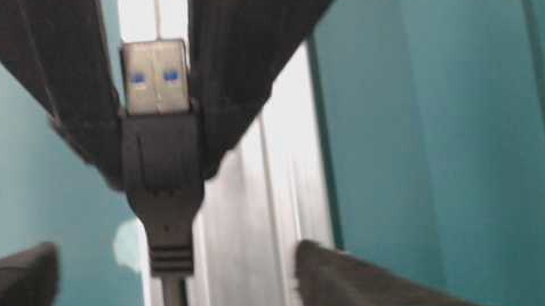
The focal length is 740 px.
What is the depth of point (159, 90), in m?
0.15
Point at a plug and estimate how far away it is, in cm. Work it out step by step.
Location: (158, 88)
Opposite edges: (123, 80), (188, 73)
Apparent span = √((188 − 123)² + (80 − 73)²) = 65 px
Real span ≈ 1.3 cm
Distance from the camera = focal length × real span ÷ apparent span = 740 × 1.3 ÷ 65 = 14.8 cm
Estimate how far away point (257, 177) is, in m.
0.24
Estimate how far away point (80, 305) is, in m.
0.25
